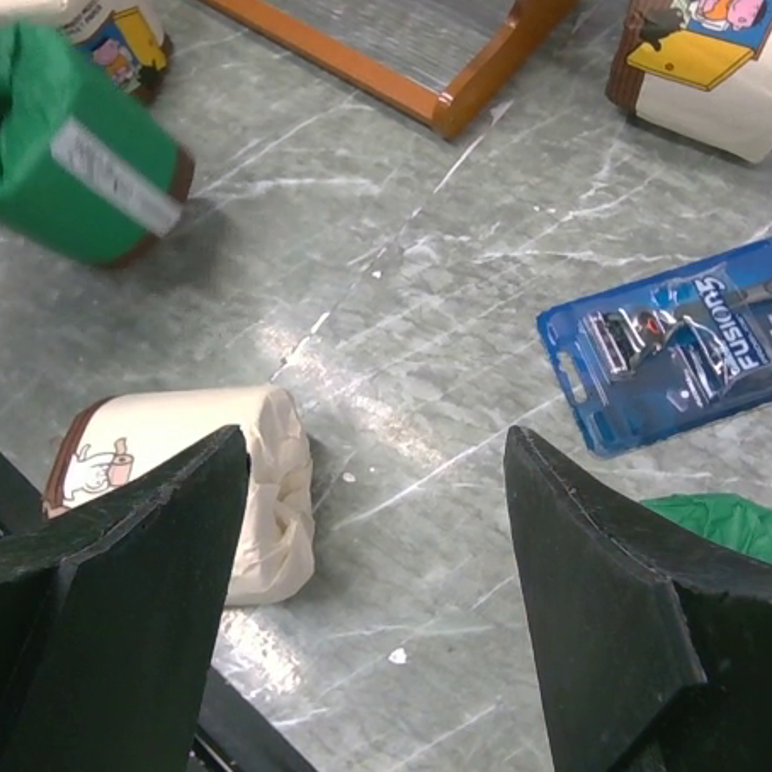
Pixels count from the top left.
Q: Picture a shutter sliding up over the image from the bottom. Which gets covered first: the cream-wrapped roll @ (726, 36) or the green roll @ (80, 172)?
A. the cream-wrapped roll
B. the green roll
A: B
Q: If a line-scan sensor read this frame column by column starting from the right edge, which would it capture first, the green roll @ (80, 172) or the blue packet @ (752, 325)?
A. the blue packet
B. the green roll
A: A
Q: Would the centre of the photo get closer to the blue packet @ (752, 325) if the blue packet @ (752, 325) were nudged slightly leftward?
A. no
B. yes
A: B
Q: Would shoving the cream-wrapped roll @ (726, 36) leftward bring it closer to the middle of the picture?
A. no
B. yes
A: B
Q: Sweeping the cream-wrapped roll @ (726, 36) closer to the green roll @ (80, 172): fingers go on which side of the cream-wrapped roll @ (726, 36), right or left, in the camera view?
A. left
B. right
A: B
Q: If your eyes travel up the frame, which of the blue packet @ (752, 325) or the green roll @ (80, 172) is the final one they meet?
A. the green roll
B. the blue packet
A: A
